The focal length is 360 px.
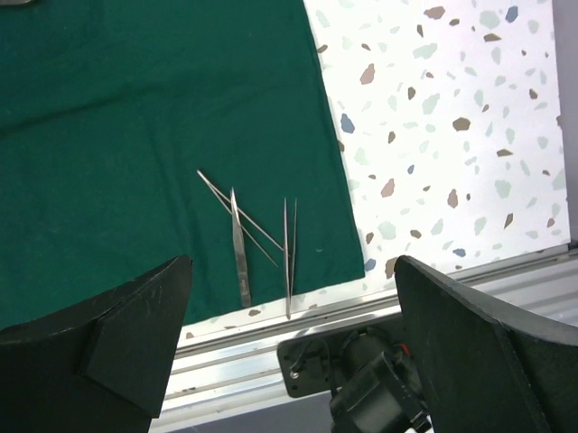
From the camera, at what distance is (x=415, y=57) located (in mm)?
357

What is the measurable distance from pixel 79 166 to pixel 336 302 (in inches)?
12.08

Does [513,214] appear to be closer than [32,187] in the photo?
No

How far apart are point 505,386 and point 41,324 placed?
10.1 cm

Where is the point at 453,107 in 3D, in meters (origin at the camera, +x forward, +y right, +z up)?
(0.370, 0.165, 0.120)

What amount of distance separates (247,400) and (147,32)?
1.344 ft

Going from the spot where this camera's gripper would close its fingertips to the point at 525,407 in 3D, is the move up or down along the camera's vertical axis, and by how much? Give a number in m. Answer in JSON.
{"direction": "down", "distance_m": 0.017}

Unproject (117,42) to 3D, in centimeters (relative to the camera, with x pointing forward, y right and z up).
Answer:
(33.4, -17.0, 17.1)

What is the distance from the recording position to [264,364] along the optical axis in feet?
1.351

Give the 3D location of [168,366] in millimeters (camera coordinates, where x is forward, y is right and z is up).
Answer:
(122, -44, -50)

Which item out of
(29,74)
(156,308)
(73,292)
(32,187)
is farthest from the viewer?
(73,292)

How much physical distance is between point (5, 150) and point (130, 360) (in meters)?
0.365

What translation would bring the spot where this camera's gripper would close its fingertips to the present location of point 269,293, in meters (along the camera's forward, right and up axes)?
(0.244, -0.028, -0.061)

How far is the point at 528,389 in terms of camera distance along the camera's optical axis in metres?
0.065

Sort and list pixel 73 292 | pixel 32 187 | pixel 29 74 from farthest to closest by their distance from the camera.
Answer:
1. pixel 73 292
2. pixel 32 187
3. pixel 29 74

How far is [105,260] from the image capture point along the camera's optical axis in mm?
374

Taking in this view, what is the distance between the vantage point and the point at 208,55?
342 mm

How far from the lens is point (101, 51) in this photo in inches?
13.16

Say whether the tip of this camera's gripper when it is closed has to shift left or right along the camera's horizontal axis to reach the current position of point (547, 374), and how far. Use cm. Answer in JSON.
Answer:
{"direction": "right", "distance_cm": 4.4}

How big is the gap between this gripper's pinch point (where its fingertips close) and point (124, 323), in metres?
0.073

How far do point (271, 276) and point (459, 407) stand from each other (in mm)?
305

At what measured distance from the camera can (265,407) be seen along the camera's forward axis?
421 millimetres

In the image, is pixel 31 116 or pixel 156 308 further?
pixel 31 116

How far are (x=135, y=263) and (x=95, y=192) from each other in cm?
8.4

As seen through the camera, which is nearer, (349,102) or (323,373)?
(349,102)

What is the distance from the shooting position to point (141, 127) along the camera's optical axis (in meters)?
0.351

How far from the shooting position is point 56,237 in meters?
0.366
